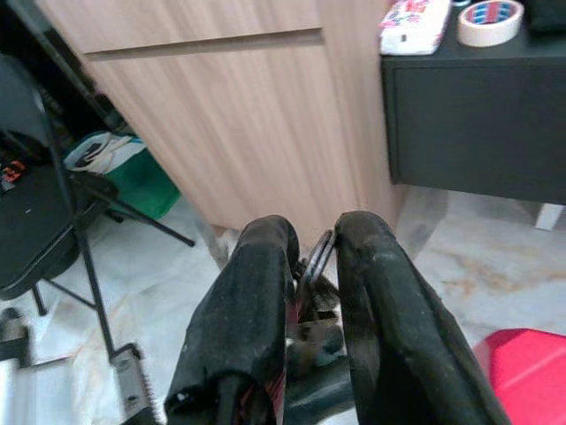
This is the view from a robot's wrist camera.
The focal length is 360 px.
Looking at the spot at [252, 247] and the spot at [216, 22], the one further back is the spot at [216, 22].
Measured from the camera, the spot at [279, 107] is 638 mm away.
The image puts the spot at [301, 107] at a depth of 615 mm.
Measured from the camera, the spot at [551, 301] is 816 mm away.
From where the picture was taken, the spot at [219, 129] is about 773 mm away.
The Euclidean distance from the spot at [551, 301] to the spot at [301, 107] measures 728 mm.
In this image, the depth of the spot at [158, 150] is roughly 968 mm.
The estimated distance from the spot at [216, 22] to the spot at [158, 150] is 507 mm.
